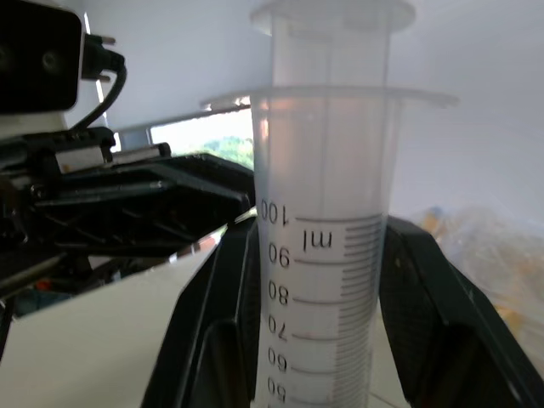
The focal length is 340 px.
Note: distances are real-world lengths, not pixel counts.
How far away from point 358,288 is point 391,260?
0.41 inches

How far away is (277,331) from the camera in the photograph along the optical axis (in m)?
0.085

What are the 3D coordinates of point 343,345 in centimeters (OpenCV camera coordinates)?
(1.9, 3.6, 8.4)

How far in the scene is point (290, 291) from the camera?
79 mm

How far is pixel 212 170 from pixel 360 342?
0.207 feet

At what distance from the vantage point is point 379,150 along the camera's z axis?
7.4 cm

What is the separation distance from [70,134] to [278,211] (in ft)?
0.318

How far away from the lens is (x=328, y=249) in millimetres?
75

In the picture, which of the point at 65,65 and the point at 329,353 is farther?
the point at 65,65

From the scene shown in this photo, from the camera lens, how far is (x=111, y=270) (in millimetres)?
125

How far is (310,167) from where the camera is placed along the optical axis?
0.071 metres

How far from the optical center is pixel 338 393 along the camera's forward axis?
8.8 cm

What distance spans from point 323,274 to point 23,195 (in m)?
0.097

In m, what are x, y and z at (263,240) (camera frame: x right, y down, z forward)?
(-0.001, 0.009, 0.081)

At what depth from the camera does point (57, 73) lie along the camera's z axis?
0.397 feet

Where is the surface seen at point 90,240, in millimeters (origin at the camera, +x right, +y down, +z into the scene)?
(-56, 12, 106)

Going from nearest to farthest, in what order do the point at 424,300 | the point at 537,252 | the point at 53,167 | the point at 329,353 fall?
the point at 424,300 → the point at 329,353 → the point at 53,167 → the point at 537,252

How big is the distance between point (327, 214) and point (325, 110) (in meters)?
0.022

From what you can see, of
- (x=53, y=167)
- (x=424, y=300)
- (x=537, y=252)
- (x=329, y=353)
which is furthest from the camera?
(x=537, y=252)

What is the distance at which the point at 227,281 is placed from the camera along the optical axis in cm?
6.5

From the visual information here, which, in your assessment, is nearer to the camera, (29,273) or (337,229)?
(337,229)

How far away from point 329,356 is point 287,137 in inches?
2.19

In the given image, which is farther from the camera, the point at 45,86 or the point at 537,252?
the point at 537,252
